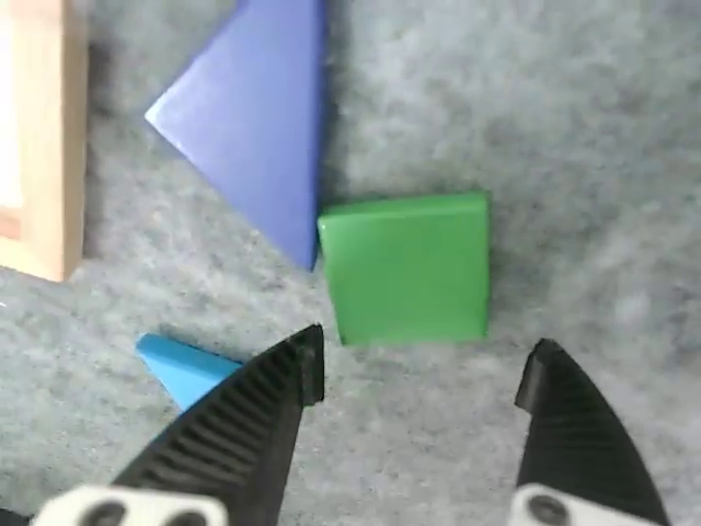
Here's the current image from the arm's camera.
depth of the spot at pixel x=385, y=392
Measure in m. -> 0.139 metres.
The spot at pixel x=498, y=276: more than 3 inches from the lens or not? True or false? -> True.
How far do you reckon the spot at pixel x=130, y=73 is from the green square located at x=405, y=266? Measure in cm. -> 6.7 centimetres.
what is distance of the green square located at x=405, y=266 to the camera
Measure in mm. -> 105 millimetres.
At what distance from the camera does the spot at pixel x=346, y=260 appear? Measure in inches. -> 4.2 inches.
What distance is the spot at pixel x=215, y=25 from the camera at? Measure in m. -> 0.091 metres.
